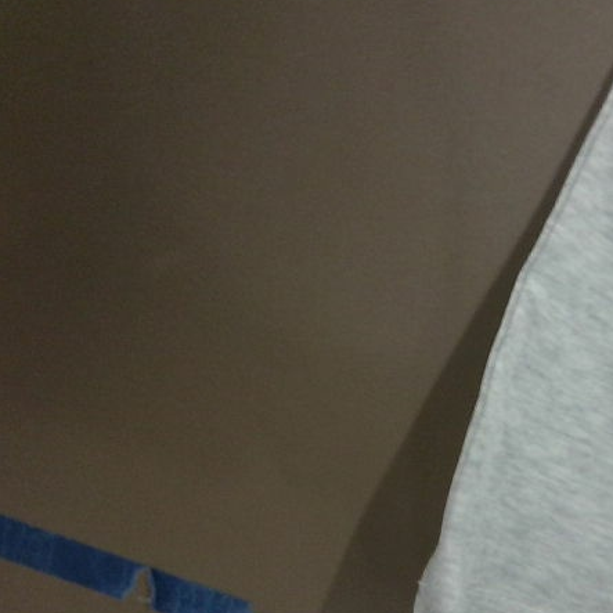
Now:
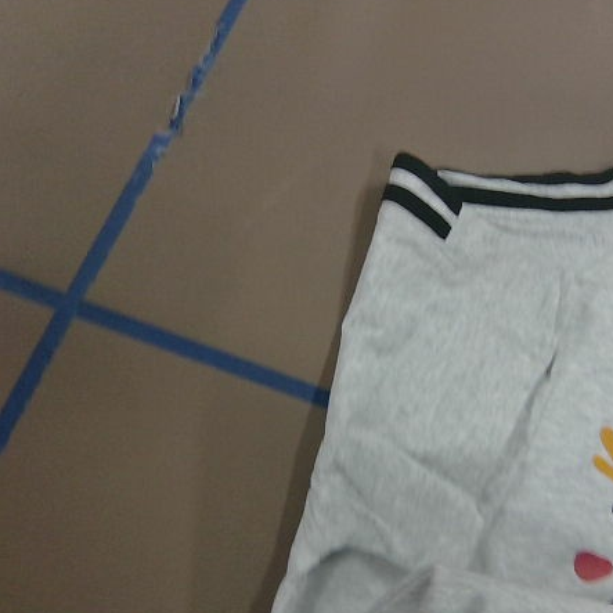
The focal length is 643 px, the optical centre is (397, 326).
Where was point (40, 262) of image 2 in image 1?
out of view
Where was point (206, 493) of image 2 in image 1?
out of view
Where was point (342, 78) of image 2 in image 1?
out of view
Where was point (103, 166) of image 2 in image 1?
out of view
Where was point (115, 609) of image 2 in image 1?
out of view
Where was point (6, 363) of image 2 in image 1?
out of view
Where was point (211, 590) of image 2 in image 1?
out of view
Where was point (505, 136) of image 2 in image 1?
out of view
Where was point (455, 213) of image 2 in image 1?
out of view
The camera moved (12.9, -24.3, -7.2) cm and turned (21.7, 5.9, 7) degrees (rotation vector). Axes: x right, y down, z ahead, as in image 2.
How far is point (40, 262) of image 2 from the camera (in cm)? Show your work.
Match in image 1: out of view, so can't triangulate
Estimated depth ≈ 34.0 cm
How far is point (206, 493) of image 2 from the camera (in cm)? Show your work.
Match in image 1: out of view, so can't triangulate
Estimated depth ≈ 32.2 cm
